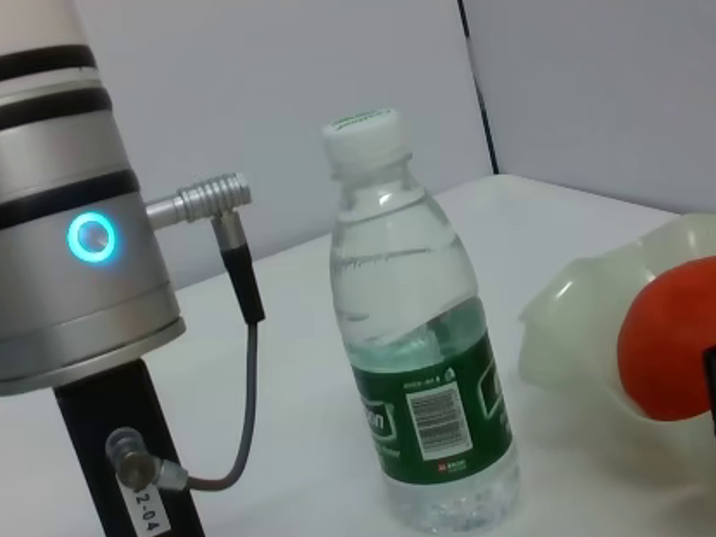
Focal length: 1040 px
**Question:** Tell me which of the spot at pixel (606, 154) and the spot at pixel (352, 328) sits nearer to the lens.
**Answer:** the spot at pixel (352, 328)

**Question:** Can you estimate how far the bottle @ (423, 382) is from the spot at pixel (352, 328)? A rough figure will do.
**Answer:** 4 centimetres

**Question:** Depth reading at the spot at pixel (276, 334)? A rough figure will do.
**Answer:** 73 centimetres

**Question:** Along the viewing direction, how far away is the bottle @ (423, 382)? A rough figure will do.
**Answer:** 41 centimetres

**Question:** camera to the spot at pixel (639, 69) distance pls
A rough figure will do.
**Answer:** 73 centimetres

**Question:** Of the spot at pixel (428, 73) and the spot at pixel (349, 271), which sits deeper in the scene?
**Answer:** the spot at pixel (428, 73)

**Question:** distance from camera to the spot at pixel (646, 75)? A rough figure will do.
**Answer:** 73 centimetres

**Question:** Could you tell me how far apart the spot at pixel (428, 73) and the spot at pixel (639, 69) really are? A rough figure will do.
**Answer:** 24 centimetres

